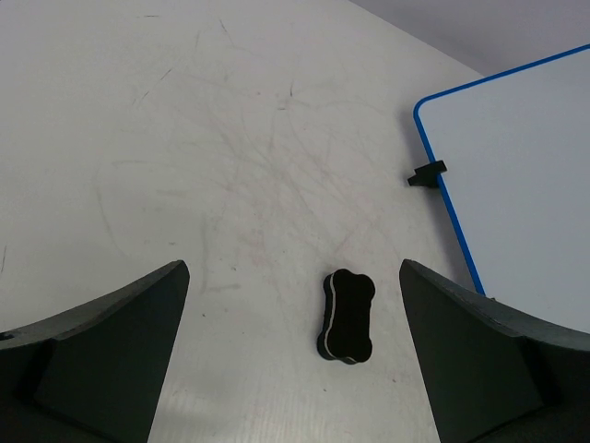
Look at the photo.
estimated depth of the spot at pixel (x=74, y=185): 26.5cm.
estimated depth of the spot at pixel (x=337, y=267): 32.0cm.
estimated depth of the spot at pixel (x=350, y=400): 27.5cm.
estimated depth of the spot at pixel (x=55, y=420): 7.2cm.
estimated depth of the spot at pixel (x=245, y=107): 35.7cm.
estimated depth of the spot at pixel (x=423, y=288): 12.4cm.
